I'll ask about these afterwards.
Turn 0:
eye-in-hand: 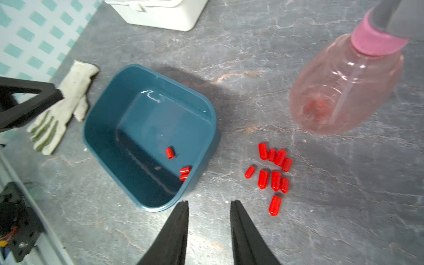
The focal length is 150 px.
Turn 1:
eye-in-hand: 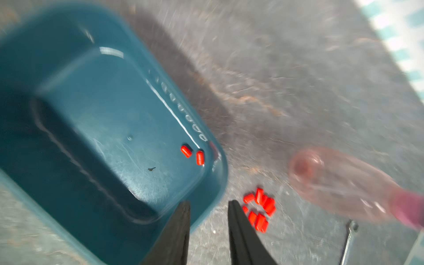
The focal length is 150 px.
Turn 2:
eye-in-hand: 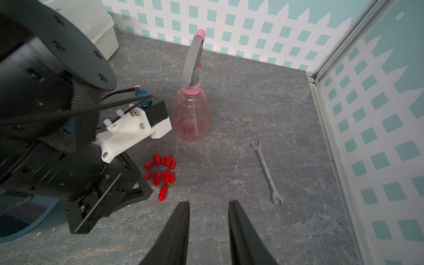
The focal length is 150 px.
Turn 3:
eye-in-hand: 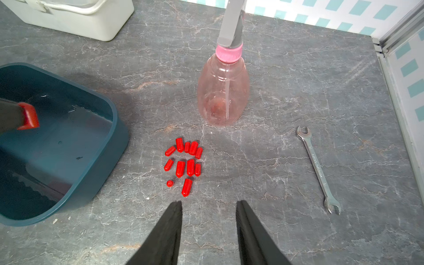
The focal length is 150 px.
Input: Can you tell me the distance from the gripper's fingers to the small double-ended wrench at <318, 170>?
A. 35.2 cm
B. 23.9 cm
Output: B
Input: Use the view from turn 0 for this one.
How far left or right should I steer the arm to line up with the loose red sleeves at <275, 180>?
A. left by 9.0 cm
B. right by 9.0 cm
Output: B
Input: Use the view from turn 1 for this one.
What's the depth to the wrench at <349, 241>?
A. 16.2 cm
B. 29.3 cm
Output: B
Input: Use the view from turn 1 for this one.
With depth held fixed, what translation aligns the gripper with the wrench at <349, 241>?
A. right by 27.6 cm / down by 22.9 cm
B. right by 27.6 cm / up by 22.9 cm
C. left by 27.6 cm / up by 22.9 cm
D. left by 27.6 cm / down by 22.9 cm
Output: A
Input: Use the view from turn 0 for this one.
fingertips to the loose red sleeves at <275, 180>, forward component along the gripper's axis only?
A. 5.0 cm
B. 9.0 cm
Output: B
